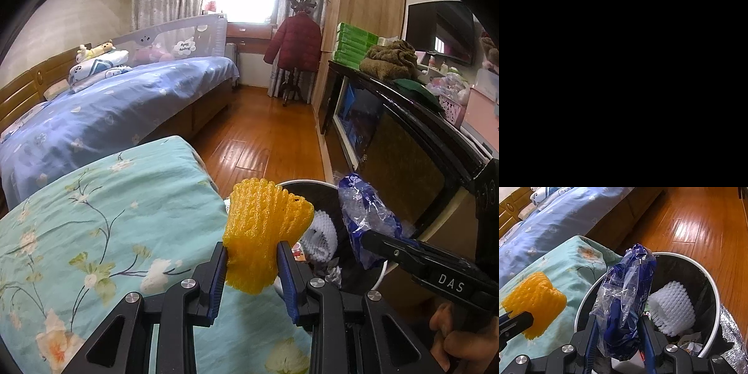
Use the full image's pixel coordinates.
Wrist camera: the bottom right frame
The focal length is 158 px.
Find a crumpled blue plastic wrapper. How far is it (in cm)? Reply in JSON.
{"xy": [627, 297], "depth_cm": 10.5}
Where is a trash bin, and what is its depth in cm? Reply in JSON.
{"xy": [714, 297], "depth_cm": 15.4}
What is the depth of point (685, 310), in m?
0.22
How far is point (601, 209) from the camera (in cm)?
86.3
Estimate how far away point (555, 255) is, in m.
0.39
